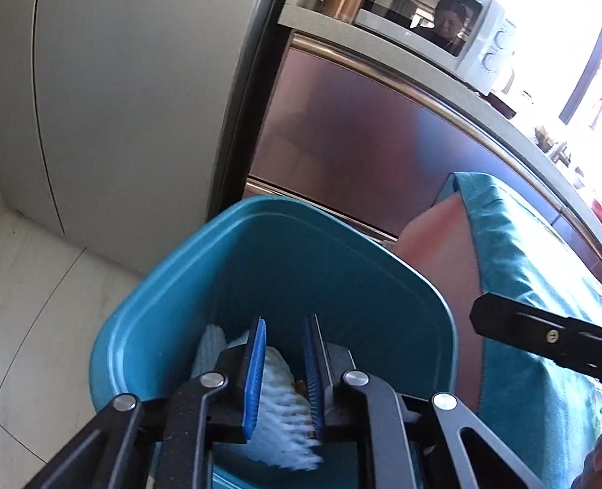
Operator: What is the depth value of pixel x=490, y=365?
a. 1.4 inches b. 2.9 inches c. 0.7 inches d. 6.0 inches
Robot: d
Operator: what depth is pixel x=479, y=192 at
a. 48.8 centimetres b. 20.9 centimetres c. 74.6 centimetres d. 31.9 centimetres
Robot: d
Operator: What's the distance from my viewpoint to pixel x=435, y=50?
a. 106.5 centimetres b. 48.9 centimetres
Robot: b
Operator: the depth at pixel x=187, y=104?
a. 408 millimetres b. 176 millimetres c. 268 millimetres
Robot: a
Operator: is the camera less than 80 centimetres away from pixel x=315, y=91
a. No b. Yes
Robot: b
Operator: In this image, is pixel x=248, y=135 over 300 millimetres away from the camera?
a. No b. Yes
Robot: b
